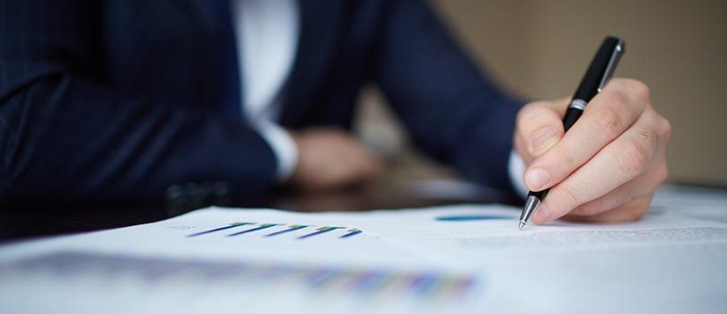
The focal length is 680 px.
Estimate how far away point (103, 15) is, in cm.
56.8
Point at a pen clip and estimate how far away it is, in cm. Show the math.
Position in the image: (612, 63)
Edge pixels: (599, 91), (623, 40)
Span in pixels = √((623 - 599)² + (91 - 40)²) = 56 px
True span ≈ 3.5 cm
Depth = focal length × true span / span in pixels = 680 × 3.5 / 56 = 42.5 cm
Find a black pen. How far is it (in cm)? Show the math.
Position in the image: (581, 102)
Edge pixels: (518, 228), (617, 38)
Span in pixels = √((617 - 518)² + (228 - 38)²) = 214 px
True span ≈ 13.1 cm
Depth = focal length × true span / span in pixels = 680 × 13.1 / 214 = 41.6 cm
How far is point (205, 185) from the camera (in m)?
0.544
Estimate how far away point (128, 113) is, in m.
0.499
